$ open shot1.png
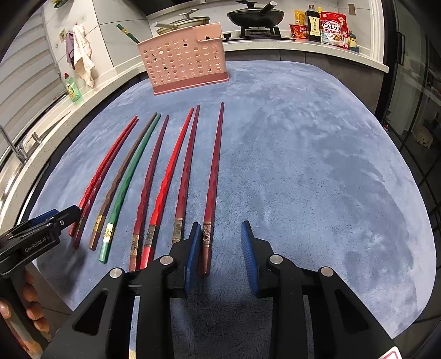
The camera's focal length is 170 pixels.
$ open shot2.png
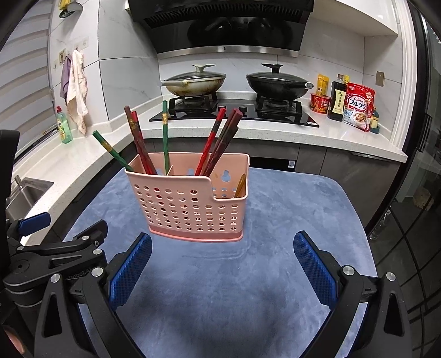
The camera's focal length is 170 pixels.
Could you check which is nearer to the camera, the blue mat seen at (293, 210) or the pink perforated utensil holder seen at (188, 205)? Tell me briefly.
Should be the pink perforated utensil holder.
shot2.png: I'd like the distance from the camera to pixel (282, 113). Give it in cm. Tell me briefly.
About 75 centimeters.
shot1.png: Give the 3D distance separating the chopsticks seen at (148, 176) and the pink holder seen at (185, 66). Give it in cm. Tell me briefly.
Straight line: 28 centimeters.
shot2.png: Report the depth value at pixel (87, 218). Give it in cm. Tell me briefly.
It's roughly 34 centimeters from the lens.
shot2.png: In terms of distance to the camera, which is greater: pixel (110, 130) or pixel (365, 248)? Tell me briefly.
Looks like pixel (110, 130).
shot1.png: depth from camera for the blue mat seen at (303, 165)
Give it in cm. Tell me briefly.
Depth: 15 centimeters.
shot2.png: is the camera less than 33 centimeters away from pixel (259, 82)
nope
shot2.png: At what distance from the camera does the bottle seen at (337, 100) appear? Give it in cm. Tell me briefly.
It's about 71 centimeters away.
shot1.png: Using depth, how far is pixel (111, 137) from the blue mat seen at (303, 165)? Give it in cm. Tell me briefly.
~31 centimeters
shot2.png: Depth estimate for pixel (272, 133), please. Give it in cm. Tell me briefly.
Pixel (272, 133) sits about 60 centimeters away.
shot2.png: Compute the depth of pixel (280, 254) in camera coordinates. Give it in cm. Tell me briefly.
Looks like 28 centimeters.
